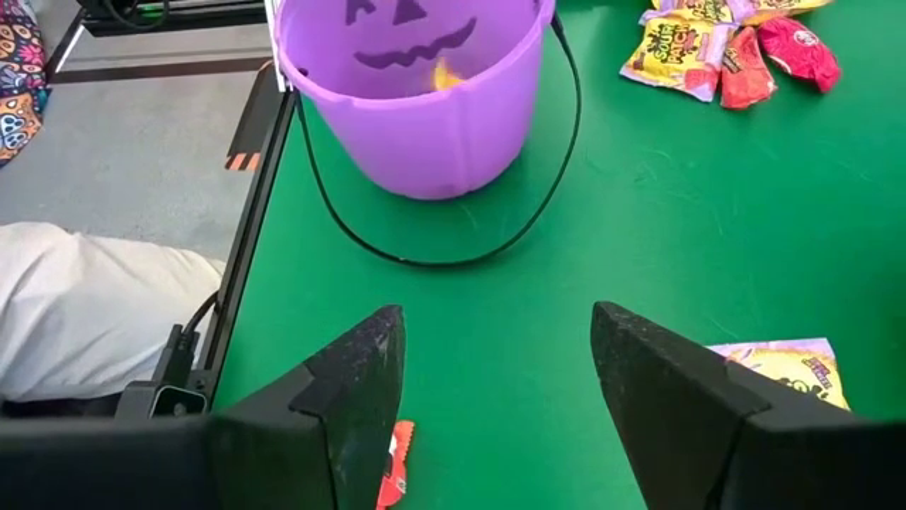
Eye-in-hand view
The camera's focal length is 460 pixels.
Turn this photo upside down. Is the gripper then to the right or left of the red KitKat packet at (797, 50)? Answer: Right
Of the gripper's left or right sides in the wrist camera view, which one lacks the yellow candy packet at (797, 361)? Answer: Left
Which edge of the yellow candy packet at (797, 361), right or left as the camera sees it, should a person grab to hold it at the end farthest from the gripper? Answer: Right
